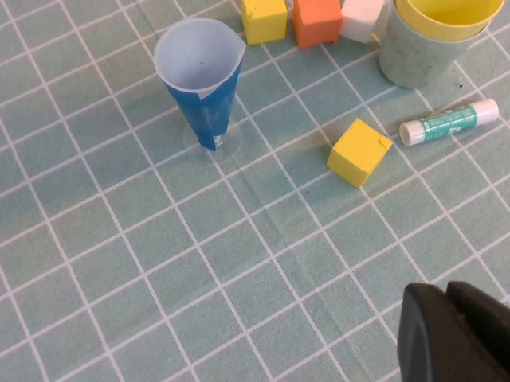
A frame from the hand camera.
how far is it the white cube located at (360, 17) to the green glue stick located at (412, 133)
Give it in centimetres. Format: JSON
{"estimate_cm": 11.5}
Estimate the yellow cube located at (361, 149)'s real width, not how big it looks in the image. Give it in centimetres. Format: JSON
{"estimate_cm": 3.6}
